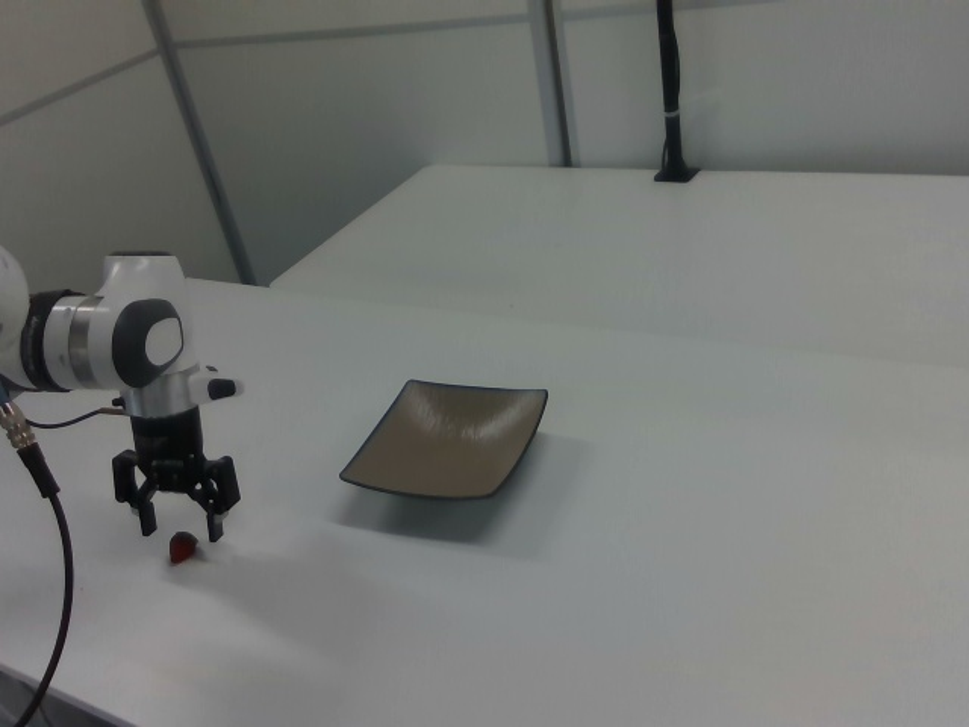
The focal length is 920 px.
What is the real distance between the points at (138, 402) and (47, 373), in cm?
11.7
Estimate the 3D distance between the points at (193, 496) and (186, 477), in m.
0.022
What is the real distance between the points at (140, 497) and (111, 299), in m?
0.285
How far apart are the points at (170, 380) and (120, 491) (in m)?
0.182
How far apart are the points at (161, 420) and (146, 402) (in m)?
0.042
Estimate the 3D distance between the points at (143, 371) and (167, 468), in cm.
18.9
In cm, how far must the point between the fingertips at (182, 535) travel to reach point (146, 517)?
4.8
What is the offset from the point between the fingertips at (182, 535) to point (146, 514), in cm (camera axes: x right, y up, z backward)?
-4.3, 2.6, 0.3
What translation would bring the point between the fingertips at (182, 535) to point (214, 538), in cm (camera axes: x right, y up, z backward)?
4.5, 0.1, 2.3
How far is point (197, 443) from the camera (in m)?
1.065
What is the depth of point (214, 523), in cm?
108.7
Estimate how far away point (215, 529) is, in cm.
108.9
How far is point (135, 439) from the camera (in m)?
1.045
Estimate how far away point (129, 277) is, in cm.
95.2
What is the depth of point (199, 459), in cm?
107.1
